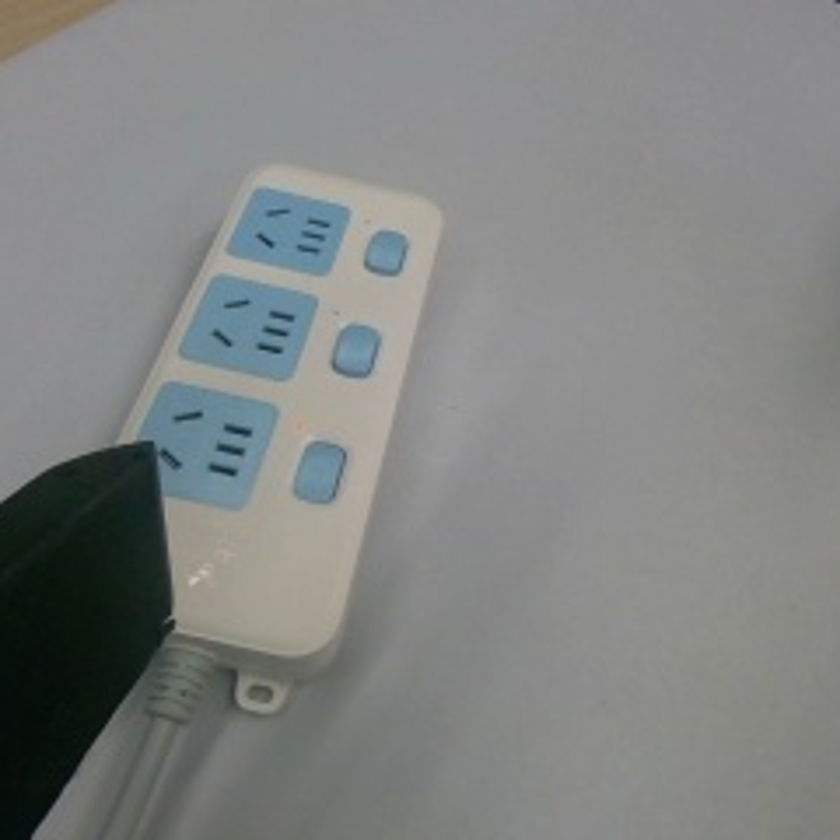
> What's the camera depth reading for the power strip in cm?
21.4
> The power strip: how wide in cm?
6.9
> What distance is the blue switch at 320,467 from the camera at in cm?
20.8
